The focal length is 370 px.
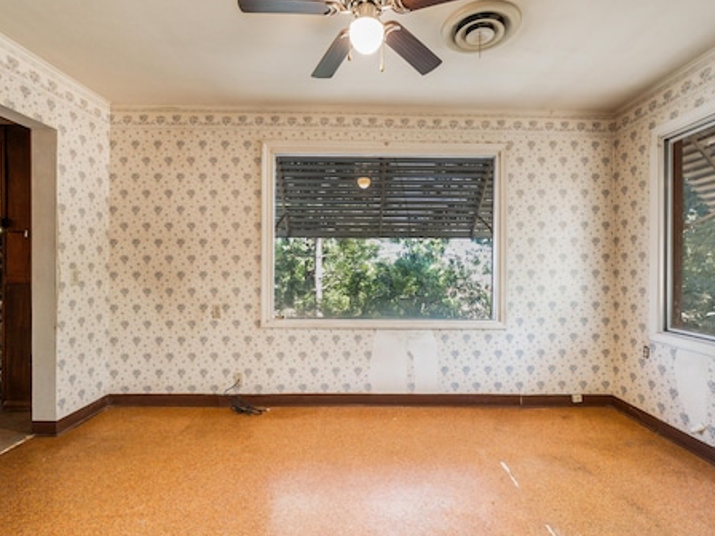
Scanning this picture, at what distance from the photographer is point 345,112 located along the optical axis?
3446mm

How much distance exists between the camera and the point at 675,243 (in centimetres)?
281

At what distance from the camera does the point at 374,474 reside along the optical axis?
231 cm

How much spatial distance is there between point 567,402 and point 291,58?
3.67 metres

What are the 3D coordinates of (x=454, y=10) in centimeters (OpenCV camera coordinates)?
(55, -145, 209)

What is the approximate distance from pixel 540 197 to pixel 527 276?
2.47 ft

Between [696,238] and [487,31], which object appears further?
[696,238]

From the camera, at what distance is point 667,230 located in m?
2.84

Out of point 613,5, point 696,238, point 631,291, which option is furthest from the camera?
point 631,291

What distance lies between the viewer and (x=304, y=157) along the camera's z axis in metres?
3.57

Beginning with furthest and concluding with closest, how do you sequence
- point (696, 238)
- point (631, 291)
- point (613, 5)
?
point (631, 291) → point (696, 238) → point (613, 5)

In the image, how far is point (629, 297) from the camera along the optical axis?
3134mm

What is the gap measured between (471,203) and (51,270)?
355 centimetres

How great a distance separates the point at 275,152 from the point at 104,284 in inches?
77.0

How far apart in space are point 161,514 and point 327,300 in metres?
2.03

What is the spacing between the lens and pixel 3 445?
285 centimetres

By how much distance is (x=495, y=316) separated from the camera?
3.40 m

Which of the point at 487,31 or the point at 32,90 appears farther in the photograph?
the point at 32,90

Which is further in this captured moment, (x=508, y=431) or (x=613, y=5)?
(x=508, y=431)

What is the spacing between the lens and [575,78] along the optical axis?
9.12 ft

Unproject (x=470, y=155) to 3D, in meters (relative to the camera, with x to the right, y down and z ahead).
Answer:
(1.07, -1.05, 3.44)

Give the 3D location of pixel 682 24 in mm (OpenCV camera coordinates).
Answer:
(1939, -1444, 2109)

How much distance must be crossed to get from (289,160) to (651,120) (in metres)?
3.12
